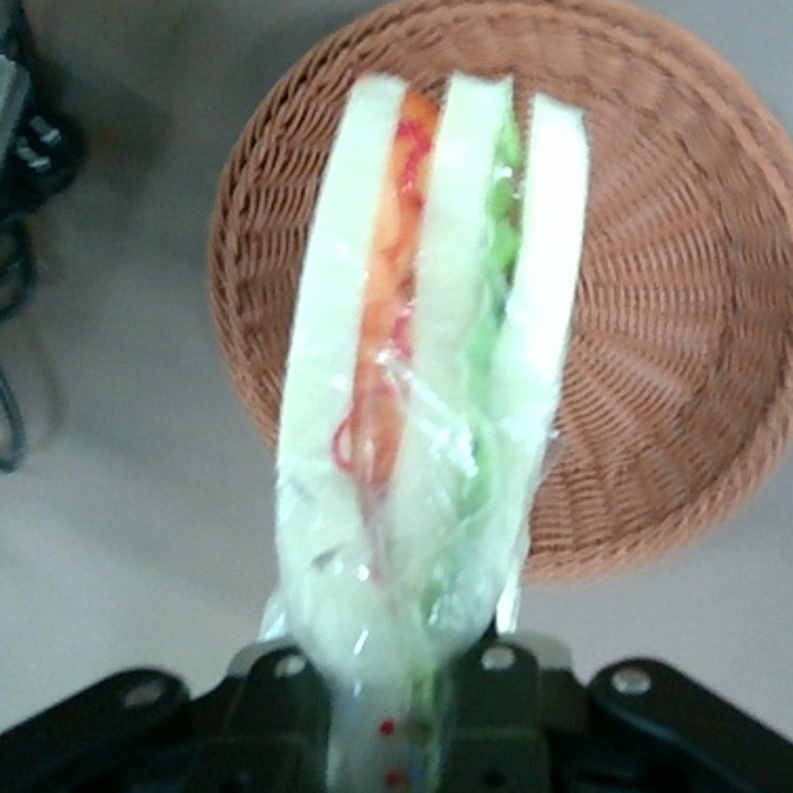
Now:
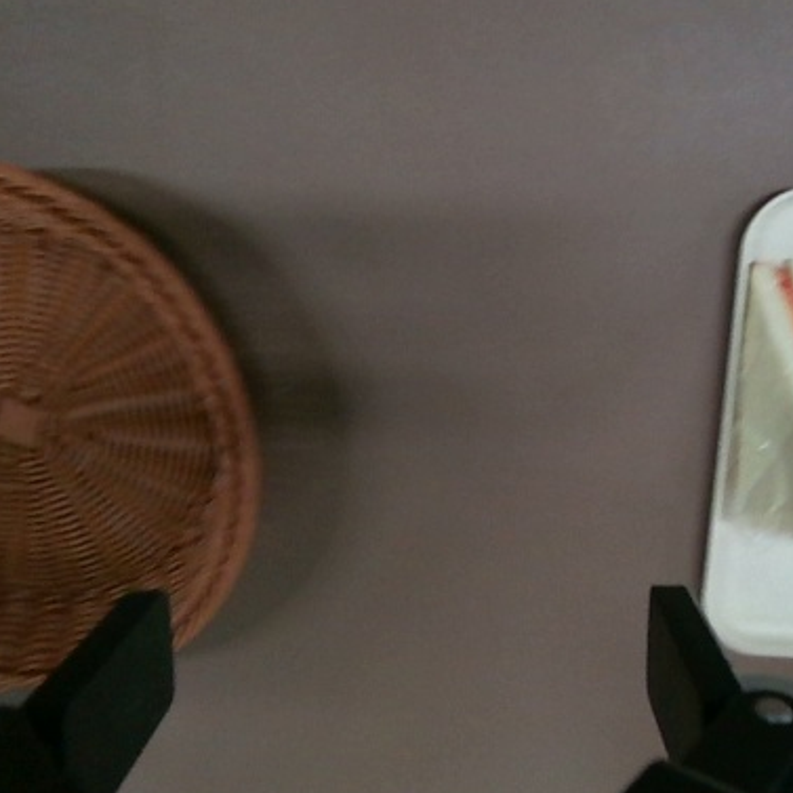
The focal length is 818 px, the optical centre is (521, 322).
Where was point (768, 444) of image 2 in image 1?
out of view
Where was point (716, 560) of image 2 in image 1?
out of view
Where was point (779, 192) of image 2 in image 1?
out of view
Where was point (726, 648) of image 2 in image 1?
out of view
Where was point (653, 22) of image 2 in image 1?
out of view
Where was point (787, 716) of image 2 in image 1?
on the gripper
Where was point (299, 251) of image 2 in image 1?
out of view
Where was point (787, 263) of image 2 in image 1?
out of view
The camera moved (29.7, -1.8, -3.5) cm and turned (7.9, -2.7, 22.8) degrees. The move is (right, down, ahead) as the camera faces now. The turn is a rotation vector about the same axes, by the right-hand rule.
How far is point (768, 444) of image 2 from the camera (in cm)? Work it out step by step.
Match in image 1: out of view, so can't triangulate
Depth ≈ 43.8 cm
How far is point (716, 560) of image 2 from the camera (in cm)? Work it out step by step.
Match in image 1: out of view, so can't triangulate
Depth ≈ 45.7 cm
